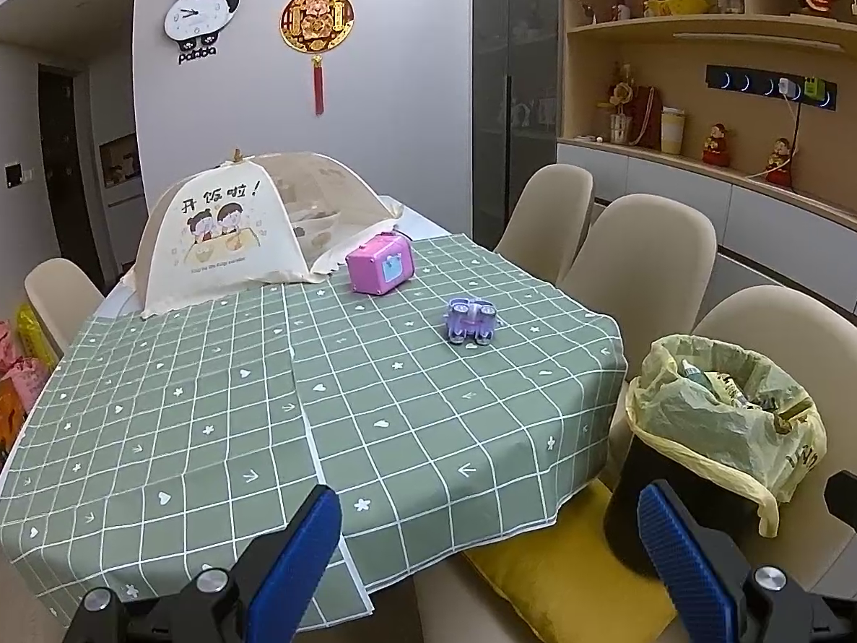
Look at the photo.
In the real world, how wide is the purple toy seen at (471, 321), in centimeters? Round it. 7 centimeters.
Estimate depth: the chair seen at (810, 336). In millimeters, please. 459 millimeters.
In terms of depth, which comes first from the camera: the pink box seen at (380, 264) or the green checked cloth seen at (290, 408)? The green checked cloth.
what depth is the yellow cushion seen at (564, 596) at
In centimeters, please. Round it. 51 centimeters.
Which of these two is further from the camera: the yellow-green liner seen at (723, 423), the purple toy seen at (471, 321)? The purple toy.
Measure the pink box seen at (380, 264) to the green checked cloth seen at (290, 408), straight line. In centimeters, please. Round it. 30 centimeters.
